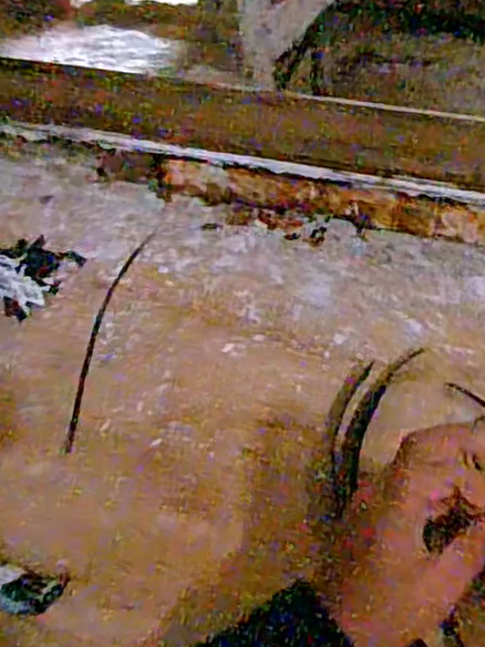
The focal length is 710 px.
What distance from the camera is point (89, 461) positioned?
19.22 inches

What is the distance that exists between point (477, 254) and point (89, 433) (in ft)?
1.157

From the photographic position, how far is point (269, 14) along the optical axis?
1546 millimetres

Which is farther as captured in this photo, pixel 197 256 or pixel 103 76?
pixel 103 76

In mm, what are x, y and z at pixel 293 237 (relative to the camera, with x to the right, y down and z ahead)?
(47, -79, 641)

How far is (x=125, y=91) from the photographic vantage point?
756 mm

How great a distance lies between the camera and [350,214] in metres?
0.626

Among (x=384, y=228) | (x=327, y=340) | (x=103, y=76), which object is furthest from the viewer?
(x=103, y=76)

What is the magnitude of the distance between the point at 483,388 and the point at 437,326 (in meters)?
0.068

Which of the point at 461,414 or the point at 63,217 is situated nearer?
the point at 461,414

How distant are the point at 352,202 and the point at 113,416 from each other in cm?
27.4

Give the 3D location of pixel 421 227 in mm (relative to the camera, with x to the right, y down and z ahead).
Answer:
(156, -84, 609)

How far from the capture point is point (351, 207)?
2.040 ft

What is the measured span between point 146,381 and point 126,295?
0.094 metres

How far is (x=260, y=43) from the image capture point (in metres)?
1.594

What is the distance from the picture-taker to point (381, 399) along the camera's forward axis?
513 millimetres

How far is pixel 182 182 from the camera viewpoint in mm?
664

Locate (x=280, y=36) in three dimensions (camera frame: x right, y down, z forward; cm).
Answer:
(8.7, -65.6, 156.9)

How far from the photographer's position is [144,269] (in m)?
0.622

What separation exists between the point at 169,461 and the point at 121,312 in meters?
0.150

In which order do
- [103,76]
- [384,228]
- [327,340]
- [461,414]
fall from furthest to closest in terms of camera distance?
[103,76]
[384,228]
[327,340]
[461,414]

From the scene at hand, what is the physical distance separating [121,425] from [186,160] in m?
0.271

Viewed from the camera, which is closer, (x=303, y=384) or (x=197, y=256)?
(x=303, y=384)
